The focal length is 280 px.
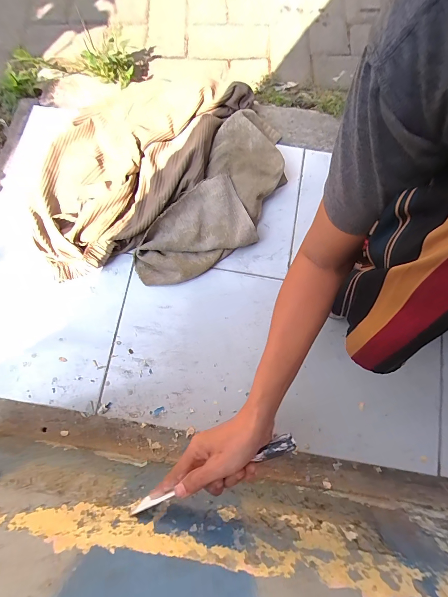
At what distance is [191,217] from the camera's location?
0.521 m

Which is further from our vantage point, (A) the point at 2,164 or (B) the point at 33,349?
(A) the point at 2,164

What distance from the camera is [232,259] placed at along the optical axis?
55.7cm

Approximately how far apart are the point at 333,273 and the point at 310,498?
34.5 centimetres

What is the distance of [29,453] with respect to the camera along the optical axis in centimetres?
42.4

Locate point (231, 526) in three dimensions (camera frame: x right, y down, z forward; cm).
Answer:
(0.9, 26.6, 33.1)

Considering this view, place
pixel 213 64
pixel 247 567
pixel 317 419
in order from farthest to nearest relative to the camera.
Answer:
pixel 213 64 > pixel 317 419 > pixel 247 567

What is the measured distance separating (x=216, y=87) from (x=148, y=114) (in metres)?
0.157

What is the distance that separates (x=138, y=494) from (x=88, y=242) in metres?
0.402

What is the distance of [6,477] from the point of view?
0.353 metres

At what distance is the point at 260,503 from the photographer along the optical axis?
394 mm

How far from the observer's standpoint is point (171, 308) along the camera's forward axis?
1.759ft

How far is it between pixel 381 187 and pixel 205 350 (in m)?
0.384

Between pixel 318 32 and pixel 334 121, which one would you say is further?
pixel 318 32

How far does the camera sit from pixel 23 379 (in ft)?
1.659

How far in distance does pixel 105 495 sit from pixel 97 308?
0.994 feet

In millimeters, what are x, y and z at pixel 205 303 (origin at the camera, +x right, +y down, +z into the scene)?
(-34, 9, 541)

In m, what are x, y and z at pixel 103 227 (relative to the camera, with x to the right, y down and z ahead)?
(-0.214, -0.126, 0.507)

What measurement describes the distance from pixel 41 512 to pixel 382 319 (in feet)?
1.306

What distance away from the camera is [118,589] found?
223 mm

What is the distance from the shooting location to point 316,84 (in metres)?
0.694

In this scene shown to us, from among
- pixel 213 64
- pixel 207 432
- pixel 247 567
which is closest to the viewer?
pixel 247 567

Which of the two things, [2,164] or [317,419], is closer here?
[317,419]
